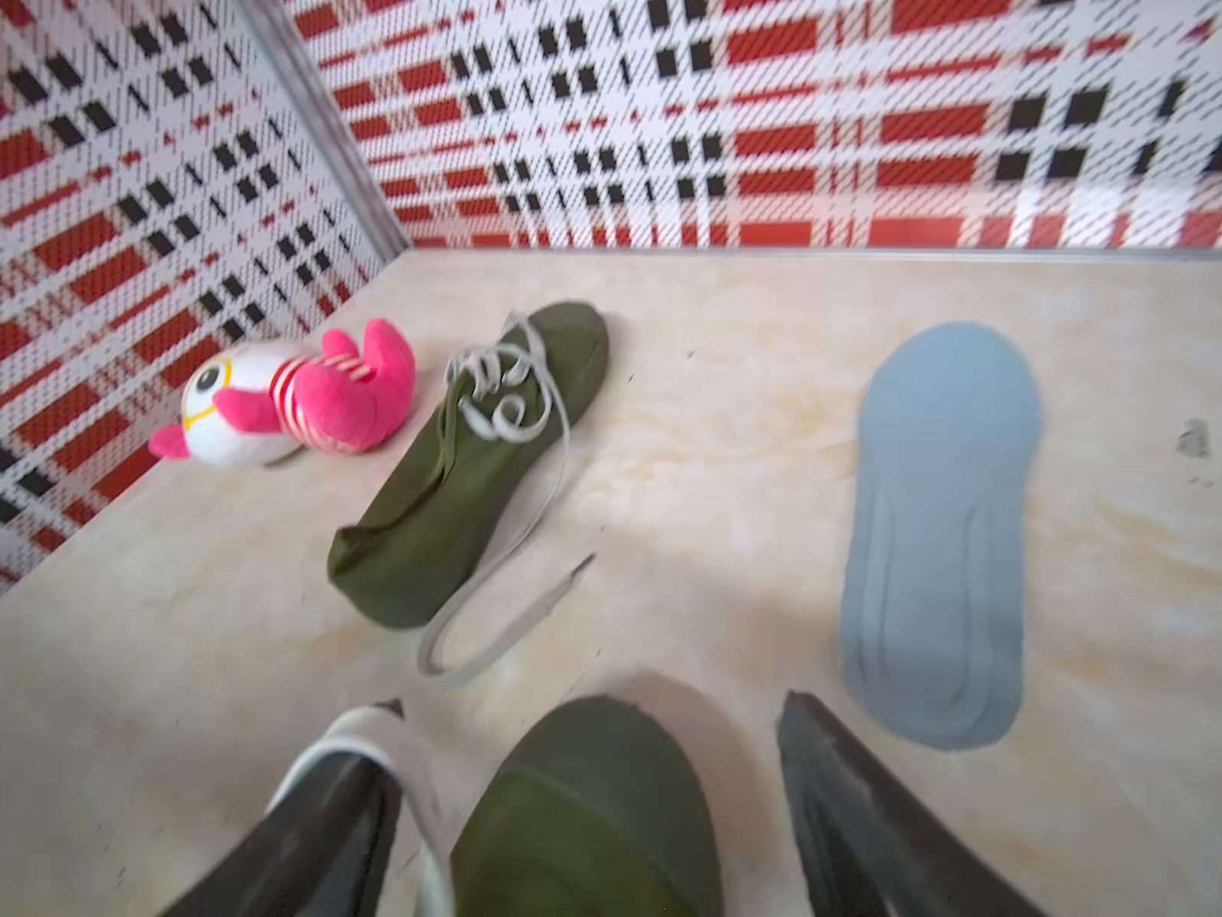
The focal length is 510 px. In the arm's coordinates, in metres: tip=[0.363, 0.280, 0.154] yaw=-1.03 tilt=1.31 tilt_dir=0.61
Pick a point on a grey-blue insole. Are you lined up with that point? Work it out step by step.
Grey-blue insole: pixel (950, 409)
Spot straight below the gripper: (676, 877)
Offset right in the picture ≈ 0.176 m
Offset up in the picture ≈ 0.194 m
Picture right, in the arm's axes = (cos(yaw), sin(yaw)) = (cos(-1.03), sin(-1.03)) = (0.515, -0.857)
Picture up, in the arm's axes = (-sin(yaw), cos(yaw)) = (0.857, 0.515)
Move = offset right × picture right + offset up × picture up = 0.176 × (0.515, -0.857) + 0.194 × (0.857, 0.515) = (0.257, -0.051) m
New position = tip + move = (0.363, 0.280) + (0.257, -0.051) = (0.620, 0.229) m
Distance to move = √(0.257² + (-0.051)²) = 0.262 m
Lined up (within 0.02 m)? 0.262 ≥ 0.02, so no
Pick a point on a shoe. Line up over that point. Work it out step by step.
Shoe: pixel (522, 383)
Spot straight below the gripper: (676, 877)
Offset right in the picture ≈ -0.070 m
Offset up in the picture ≈ 0.249 m
Picture right, in the arm's axes = (cos(yaw), sin(yaw)) = (cos(-1.03), sin(-1.03)) = (0.515, -0.857)
Picture up, in the arm's axes = (-sin(yaw), cos(yaw)) = (0.857, 0.515)
Move = offset right × picture right + offset up × picture up = -0.070 × (0.515, -0.857) + 0.249 × (0.857, 0.515) = (0.177, 0.188) m
New position = tip + move = (0.363, 0.280) + (0.177, 0.188) = (0.540, 0.468) m
Distance to move = √(0.177² + 0.188²) = 0.258 m
Lined up already (within 0.02 m)? 0.258 ≥ 0.02, so no
